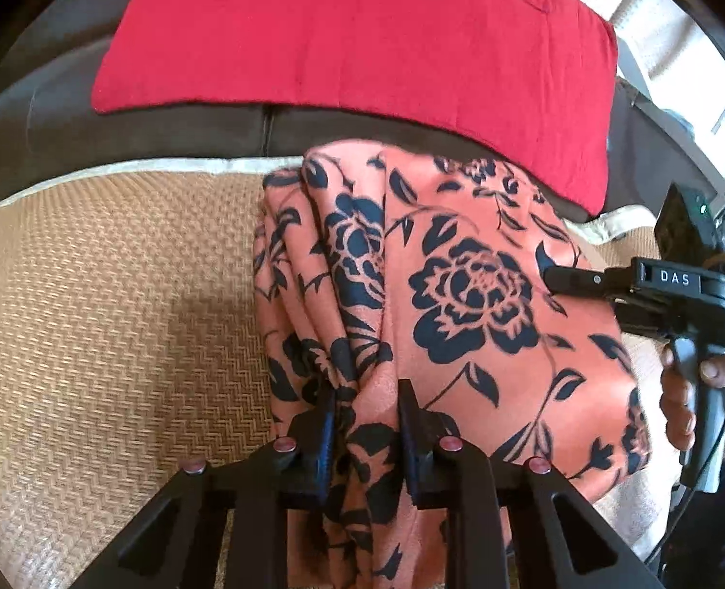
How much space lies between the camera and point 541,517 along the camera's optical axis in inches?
1.82

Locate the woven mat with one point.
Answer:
(114, 290)

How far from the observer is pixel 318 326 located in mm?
119

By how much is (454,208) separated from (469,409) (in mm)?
117

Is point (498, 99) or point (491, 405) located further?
point (498, 99)

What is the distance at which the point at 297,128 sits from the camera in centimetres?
25.7

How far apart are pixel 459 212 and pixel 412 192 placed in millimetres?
32

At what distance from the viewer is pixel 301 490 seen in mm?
65

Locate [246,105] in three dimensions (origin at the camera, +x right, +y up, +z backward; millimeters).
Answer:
(-109, 180, -222)

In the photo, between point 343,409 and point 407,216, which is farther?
point 407,216

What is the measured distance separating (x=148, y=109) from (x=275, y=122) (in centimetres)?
13.2

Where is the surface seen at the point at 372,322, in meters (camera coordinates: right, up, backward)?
(0.004, -0.011, -0.116)

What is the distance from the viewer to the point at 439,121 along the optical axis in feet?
0.921

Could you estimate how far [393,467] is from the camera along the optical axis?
0.090 meters

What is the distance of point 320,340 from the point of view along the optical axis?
118mm

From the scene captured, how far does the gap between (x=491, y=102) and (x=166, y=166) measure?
35.8 centimetres

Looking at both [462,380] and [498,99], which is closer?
[462,380]

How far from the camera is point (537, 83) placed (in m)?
0.271
